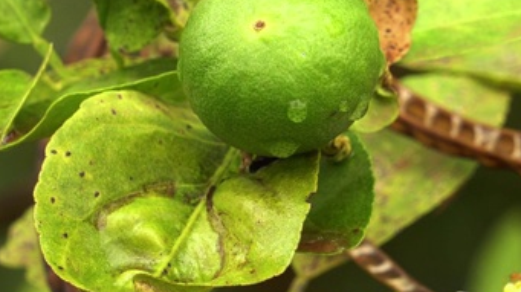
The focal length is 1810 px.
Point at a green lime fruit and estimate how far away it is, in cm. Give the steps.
Position in the image: (280, 60)
Endpoints: (179, 71), (379, 49)
Size in pixels = sqrt((379 - 179)^2 + (71 - 49)^2) = 201 px
True size: about 3.9 cm
Depth = focal length * true size / size in pixels = 1810 * 3.9 / 201 = 35.1 cm
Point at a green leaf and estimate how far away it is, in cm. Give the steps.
Position in the image: (162, 207)
Endpoints: (37, 185), (300, 228)
Size in pixels = sqrt((300 - 37)^2 + (228 - 185)^2) = 266 px
True size: about 5.3 cm
Depth = focal length * true size / size in pixels = 1810 * 5.3 / 266 = 36.1 cm
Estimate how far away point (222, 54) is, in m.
0.351
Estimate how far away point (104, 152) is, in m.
0.361
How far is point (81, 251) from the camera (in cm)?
35.2
